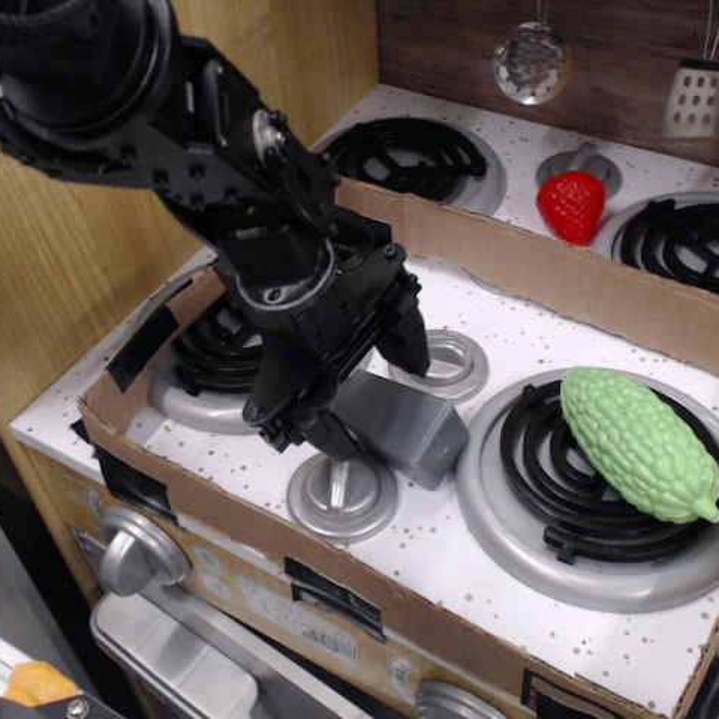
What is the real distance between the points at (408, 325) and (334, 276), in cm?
6.9
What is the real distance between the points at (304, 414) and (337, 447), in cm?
3.0
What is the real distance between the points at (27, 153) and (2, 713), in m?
0.165
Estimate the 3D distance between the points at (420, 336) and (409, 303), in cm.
2.2
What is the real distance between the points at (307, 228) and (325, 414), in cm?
8.9
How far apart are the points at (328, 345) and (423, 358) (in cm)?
6.9
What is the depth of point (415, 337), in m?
0.416
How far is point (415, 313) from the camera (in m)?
0.408
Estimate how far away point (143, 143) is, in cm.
25.0
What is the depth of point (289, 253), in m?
0.331
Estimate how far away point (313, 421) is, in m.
0.385
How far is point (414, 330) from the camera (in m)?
0.412
